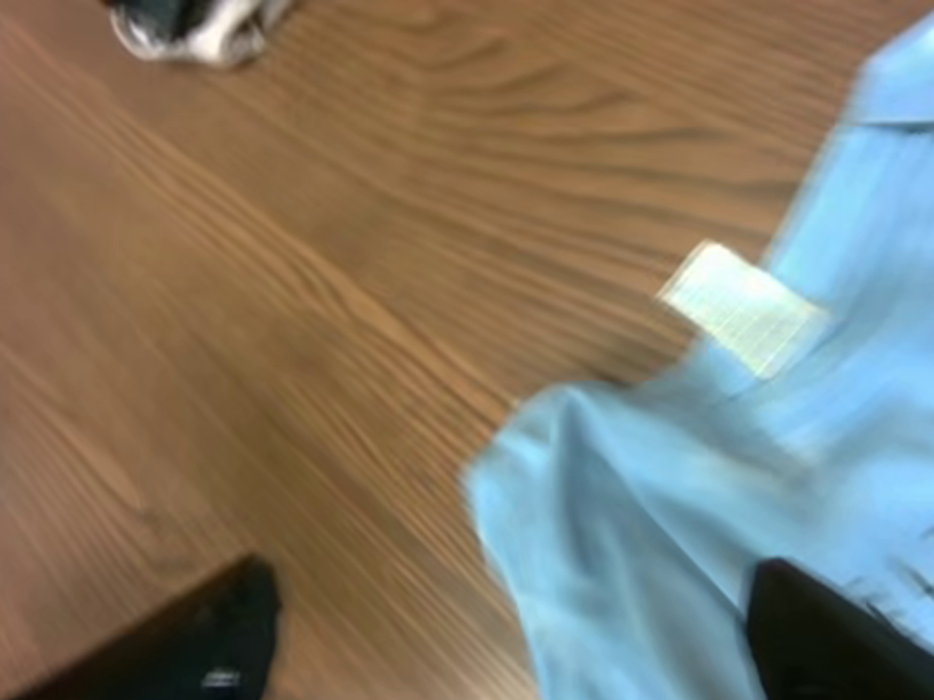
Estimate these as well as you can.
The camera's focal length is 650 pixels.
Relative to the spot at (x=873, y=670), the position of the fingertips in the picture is higher.
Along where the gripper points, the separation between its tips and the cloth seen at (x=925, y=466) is 8.8 cm.
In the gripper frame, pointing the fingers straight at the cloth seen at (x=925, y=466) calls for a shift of 12.2 cm right and 3.8 cm down.
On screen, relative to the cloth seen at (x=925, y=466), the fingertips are lower.
